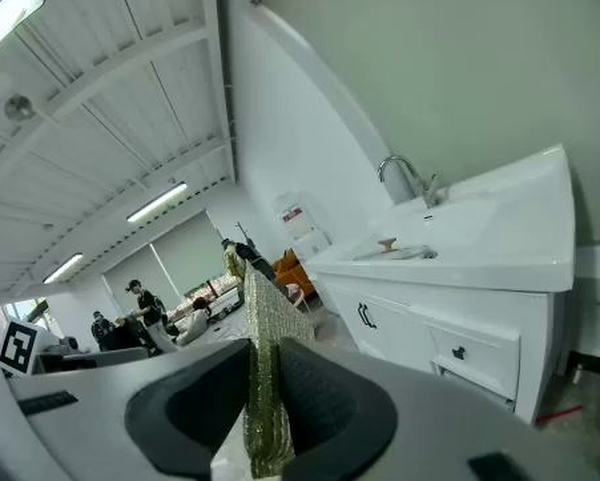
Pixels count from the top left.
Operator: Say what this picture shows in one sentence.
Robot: It shows a wide-angle view from a gripper holding a glittery yellow-green item near a white sink cabinet, with people in the room beyond.
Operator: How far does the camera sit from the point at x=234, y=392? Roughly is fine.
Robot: Around 8 cm.
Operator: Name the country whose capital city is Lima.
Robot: Lima is the capital of Peru.
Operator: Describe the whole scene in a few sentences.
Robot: A white sink cabinet with a curved metal faucet stands against a pale green wall on the right, tilted in the wide-angle view. In the foreground, dark gripper fingers are around a sparkly yellow-green item. Several people and some furniture are visible in the background of a large room with a white ceiling and strip lights.
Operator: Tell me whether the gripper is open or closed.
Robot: The gripper is closed around a sparkly yellow-green item.
